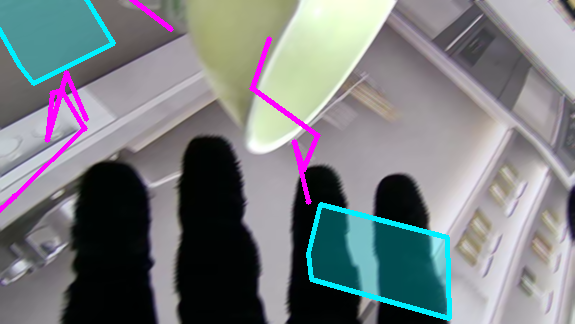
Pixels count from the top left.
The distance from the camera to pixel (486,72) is 831 mm.
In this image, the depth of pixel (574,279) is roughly 681 mm.
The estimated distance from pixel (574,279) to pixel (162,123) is 741 mm.
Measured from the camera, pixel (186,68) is 542 mm away.
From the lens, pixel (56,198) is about 424 mm away.
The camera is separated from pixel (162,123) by 499 mm.
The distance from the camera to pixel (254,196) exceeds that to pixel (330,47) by 290 mm.
